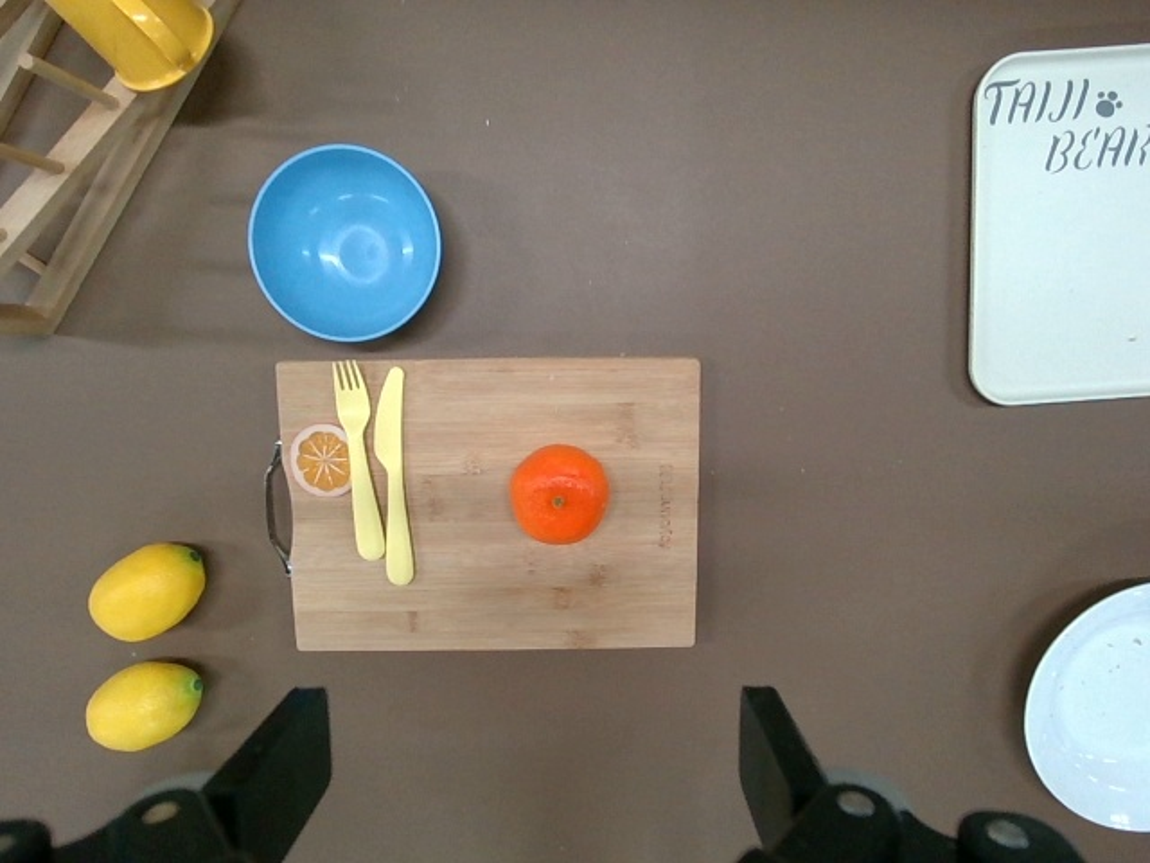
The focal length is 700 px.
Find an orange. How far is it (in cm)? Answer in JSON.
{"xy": [561, 489], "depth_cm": 49.6}
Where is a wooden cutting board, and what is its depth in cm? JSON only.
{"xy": [493, 588], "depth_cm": 56.7}
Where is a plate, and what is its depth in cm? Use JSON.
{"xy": [1088, 700], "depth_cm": 59.5}
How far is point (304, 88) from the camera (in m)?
0.519
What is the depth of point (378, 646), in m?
0.574
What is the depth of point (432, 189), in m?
0.531
